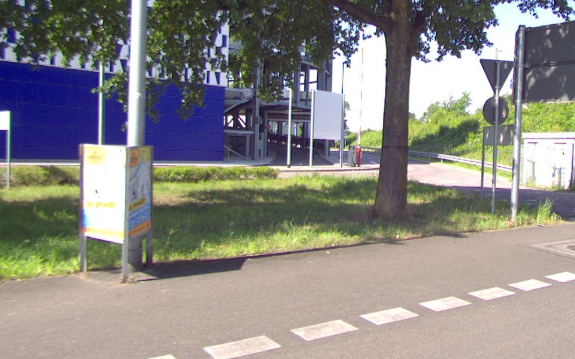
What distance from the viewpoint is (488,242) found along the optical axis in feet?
26.5

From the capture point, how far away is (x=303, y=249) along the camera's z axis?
7.28m

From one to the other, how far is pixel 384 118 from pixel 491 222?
116 inches

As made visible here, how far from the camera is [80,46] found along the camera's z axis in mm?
14721

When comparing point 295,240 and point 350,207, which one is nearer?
point 295,240

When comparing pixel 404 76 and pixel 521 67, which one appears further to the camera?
pixel 404 76

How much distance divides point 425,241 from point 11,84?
2651cm

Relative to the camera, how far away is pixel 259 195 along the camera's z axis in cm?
1633

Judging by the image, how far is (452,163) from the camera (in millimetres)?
42350

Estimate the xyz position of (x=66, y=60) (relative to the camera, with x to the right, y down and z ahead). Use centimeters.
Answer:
(-1110, -589, 3044)

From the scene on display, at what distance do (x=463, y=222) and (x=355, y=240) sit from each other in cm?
311

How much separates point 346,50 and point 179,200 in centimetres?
676

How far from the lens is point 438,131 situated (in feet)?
246

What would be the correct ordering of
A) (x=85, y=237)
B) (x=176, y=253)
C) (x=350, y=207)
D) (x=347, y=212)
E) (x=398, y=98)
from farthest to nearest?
(x=350, y=207)
(x=347, y=212)
(x=398, y=98)
(x=176, y=253)
(x=85, y=237)

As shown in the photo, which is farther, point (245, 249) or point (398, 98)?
point (398, 98)

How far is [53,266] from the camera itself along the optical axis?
6.20m

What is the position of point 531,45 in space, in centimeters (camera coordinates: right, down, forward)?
(470, -250, 1018)

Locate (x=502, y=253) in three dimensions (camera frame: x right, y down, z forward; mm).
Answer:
(2950, 987, 7337)

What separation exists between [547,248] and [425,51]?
10.2 m

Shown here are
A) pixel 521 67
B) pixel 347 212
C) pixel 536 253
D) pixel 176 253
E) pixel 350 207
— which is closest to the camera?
pixel 176 253

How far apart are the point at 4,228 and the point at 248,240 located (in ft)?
14.4

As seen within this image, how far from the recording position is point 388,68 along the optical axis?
36.2 ft

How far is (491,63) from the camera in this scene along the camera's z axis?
1118cm
